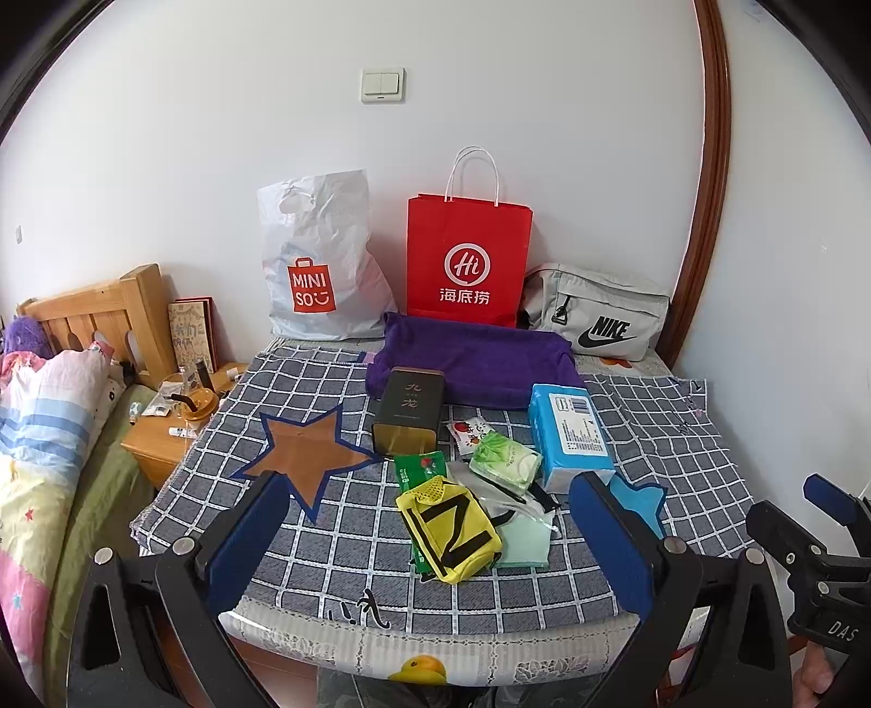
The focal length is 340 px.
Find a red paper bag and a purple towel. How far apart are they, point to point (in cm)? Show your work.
Red paper bag: at (468, 262), depth: about 59.9 cm
Purple towel: at (471, 360), depth: about 61.3 cm
Offset in the image plane: about 18.4 cm
Depth offset = 61.3 - 59.9 = 1.4 cm
Total distance = sqrt(offset in the image plane^2 + depth offset^2) = sqrt(18.4^2 + 1.4^2) = 18.5 cm
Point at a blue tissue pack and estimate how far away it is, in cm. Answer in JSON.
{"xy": [569, 428], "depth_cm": 40.6}
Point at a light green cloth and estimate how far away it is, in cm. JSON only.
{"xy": [526, 542], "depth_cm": 31.6}
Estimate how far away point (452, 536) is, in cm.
29.3
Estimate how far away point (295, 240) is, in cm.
49.4
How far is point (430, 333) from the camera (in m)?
0.662
